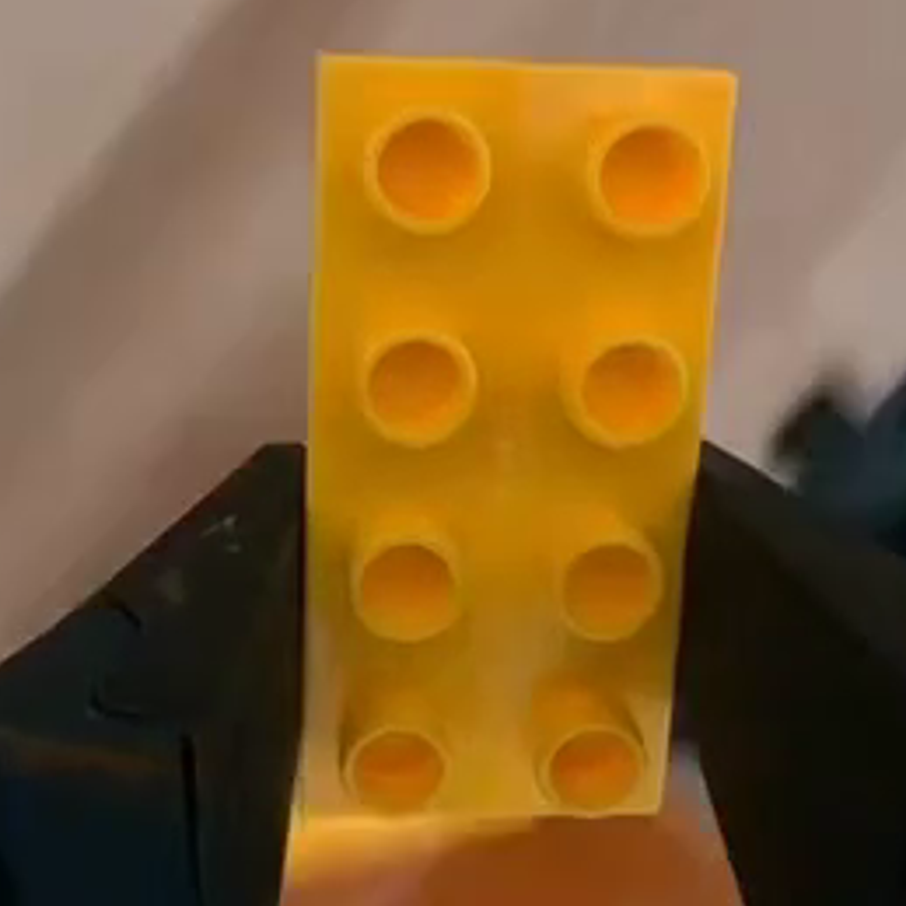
the depth at the yellow-orange eight-stud block? Measure in inches. Maybe 3in.
Please check if the yellow-orange eight-stud block's width goes beyond 3in. Return a boolean. false
